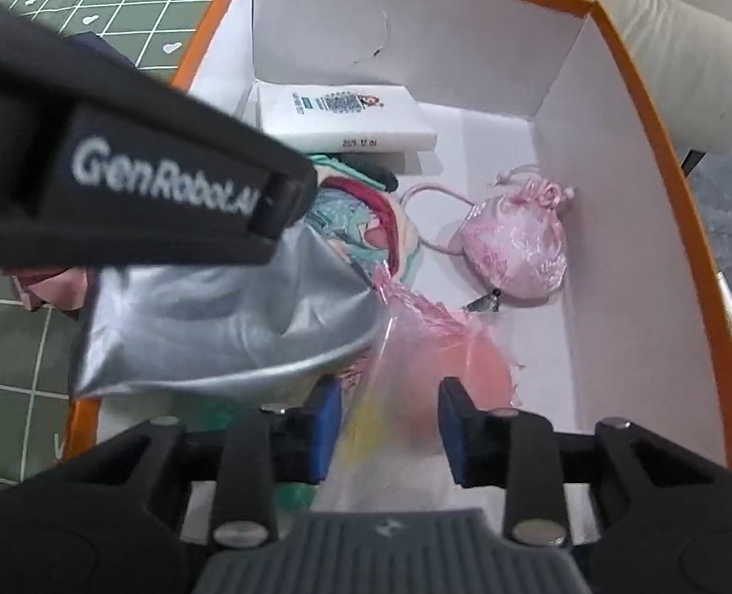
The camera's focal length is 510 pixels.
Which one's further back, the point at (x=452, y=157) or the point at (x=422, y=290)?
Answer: point at (x=452, y=157)
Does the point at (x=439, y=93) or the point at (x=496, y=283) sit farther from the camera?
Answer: point at (x=439, y=93)
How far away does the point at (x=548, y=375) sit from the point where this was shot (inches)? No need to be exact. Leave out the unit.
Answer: 10
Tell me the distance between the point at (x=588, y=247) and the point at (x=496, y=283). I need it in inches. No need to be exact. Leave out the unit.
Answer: 2
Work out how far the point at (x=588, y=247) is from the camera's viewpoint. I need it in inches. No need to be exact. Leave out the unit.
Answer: 10
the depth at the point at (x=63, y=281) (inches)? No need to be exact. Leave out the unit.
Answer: 9
